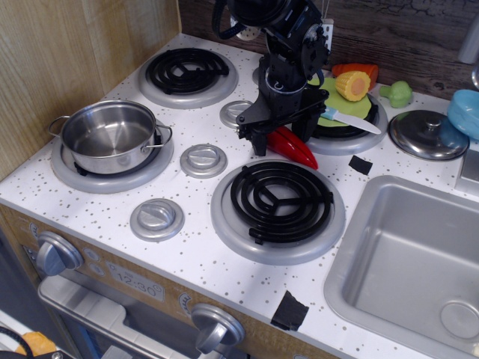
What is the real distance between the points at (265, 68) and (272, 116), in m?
0.050
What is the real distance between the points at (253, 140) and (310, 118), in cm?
6.6
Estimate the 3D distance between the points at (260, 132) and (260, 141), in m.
0.015
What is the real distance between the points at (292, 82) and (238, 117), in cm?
7.3
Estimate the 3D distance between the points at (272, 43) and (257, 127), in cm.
9.5
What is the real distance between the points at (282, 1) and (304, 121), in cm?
20.8
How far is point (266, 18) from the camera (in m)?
0.302
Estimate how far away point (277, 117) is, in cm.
46.2
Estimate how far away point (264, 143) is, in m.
0.491
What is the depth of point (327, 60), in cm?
42.1
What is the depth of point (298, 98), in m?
0.448
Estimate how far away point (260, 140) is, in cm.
48.1
